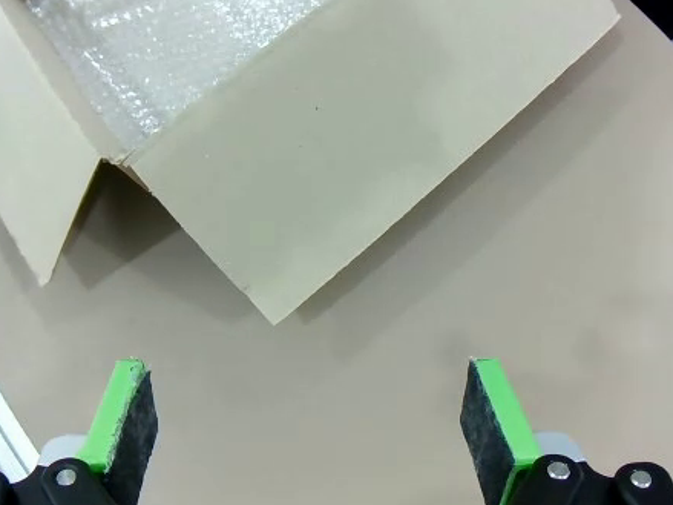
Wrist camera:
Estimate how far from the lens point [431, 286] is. Maybe 37 cm.
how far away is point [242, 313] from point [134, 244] 9 cm or so.
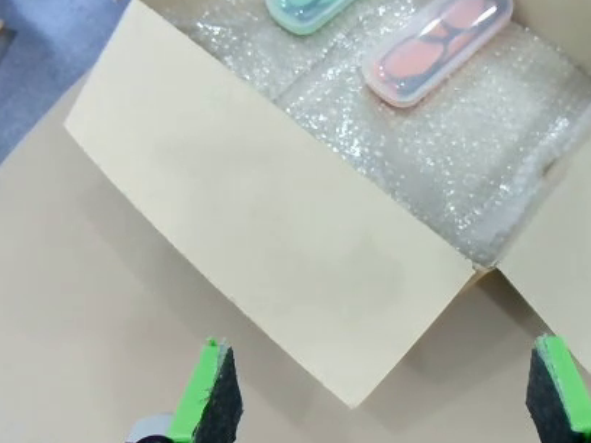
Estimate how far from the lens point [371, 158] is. Maybe 43 cm.
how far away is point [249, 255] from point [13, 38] 183 cm or so.
